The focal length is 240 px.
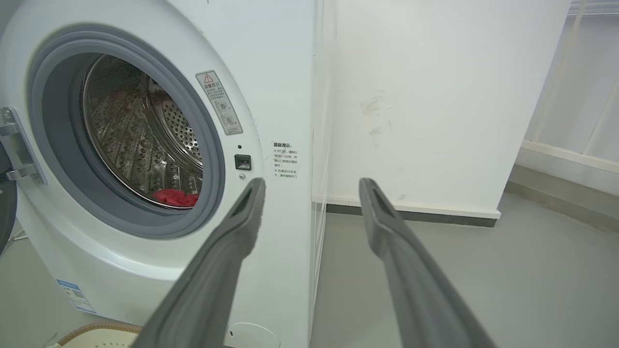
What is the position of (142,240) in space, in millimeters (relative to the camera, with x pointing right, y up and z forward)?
(-311, -132, 442)

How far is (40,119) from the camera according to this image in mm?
360

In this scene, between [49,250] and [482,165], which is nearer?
[49,250]

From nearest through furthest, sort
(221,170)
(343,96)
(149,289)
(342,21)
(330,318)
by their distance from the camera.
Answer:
(221,170) → (149,289) → (330,318) → (342,21) → (343,96)

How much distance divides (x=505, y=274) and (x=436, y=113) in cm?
56.1

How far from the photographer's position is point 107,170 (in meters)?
0.490

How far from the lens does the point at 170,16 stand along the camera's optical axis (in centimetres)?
26.1

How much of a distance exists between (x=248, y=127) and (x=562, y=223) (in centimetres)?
135.0

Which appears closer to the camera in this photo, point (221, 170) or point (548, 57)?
point (221, 170)

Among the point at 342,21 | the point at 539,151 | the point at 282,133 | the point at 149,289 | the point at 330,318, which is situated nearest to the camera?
the point at 282,133

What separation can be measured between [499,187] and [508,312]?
450 millimetres

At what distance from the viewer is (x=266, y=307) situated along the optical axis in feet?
1.435

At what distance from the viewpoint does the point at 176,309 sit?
0.057 meters

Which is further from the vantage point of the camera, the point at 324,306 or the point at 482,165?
the point at 482,165

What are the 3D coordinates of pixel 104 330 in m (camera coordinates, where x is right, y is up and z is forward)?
(-0.393, -0.311, 0.440)

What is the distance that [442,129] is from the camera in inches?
32.50

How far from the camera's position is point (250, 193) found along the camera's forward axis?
0.327ft

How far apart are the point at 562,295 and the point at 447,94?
0.690 meters

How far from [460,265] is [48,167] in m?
1.077

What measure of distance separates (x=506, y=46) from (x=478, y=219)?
62.5 centimetres

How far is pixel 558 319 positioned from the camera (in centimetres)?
58.5

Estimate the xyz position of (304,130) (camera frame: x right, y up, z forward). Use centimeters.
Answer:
(-0.3, 4.7, 27.9)

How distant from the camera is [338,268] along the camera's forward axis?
30.28 inches
